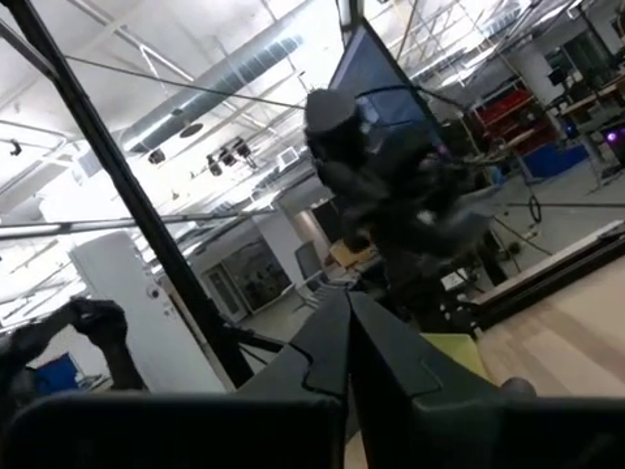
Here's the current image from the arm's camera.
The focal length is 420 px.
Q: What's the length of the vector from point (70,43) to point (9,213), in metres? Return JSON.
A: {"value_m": 1.844}
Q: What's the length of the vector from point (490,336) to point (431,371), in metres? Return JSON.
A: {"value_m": 0.711}
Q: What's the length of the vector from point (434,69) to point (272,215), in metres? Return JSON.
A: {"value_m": 2.686}
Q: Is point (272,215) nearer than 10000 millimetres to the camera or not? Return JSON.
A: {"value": true}
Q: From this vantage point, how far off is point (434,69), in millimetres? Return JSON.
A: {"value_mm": 5219}
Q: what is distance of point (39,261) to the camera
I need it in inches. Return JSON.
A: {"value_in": 174.9}
